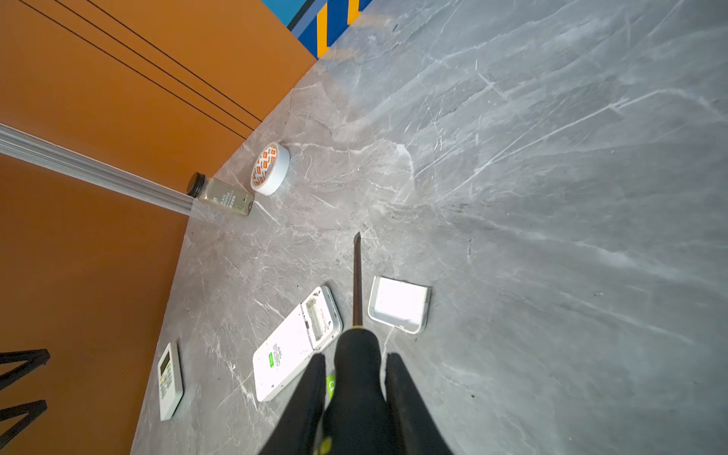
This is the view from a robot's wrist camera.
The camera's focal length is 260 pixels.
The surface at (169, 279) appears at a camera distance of twenty-eight inches.
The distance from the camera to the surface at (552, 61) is eight inches.
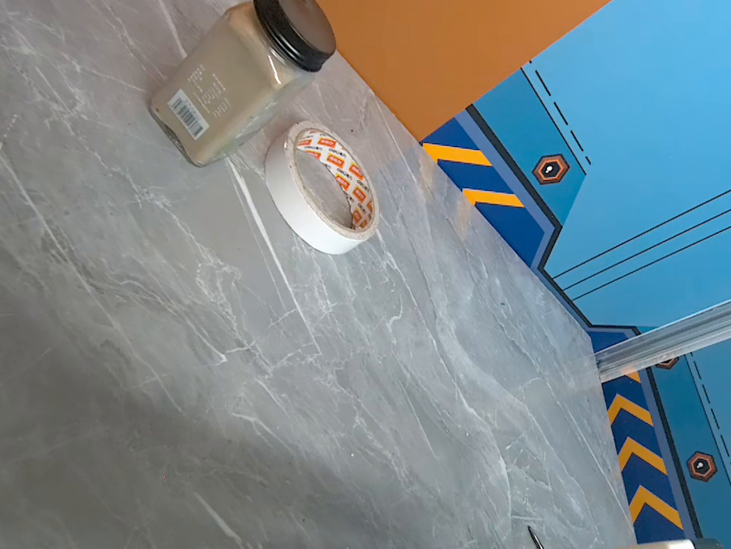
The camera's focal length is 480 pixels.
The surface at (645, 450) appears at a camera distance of thirty inches.
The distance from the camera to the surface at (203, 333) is eleven inches.
